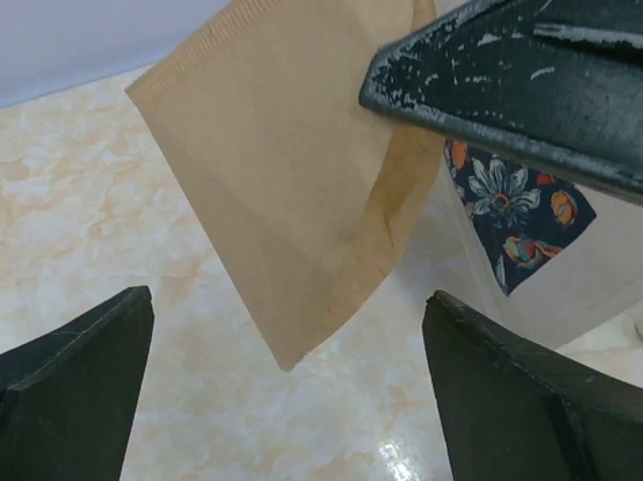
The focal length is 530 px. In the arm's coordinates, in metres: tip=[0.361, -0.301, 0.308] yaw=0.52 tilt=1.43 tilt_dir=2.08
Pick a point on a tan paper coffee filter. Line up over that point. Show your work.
Tan paper coffee filter: pixel (305, 184)
Going straight down, the gripper lands at: (281, 316)
Gap right in the picture ≈ 0.003 m
Gap up in the picture ≈ 0.022 m
Picture right, in the arm's axes = (cos(yaw), sin(yaw)) = (cos(0.52), sin(0.52)) = (0.868, 0.497)
Picture up, in the arm's axes = (-sin(yaw), cos(yaw)) = (-0.497, 0.868)
Move = gap right × picture right + gap up × picture up = 0.003 × (0.868, 0.497) + 0.022 × (-0.497, 0.868) = (-0.008, 0.021) m
New position = tip + move = (0.361, -0.301) + (-0.008, 0.021) = (0.353, -0.280) m
Distance to move = √((-0.008)² + 0.021²) = 0.022 m
Lined up already (within 0.02 m)? 0.022 ≥ 0.02, so no
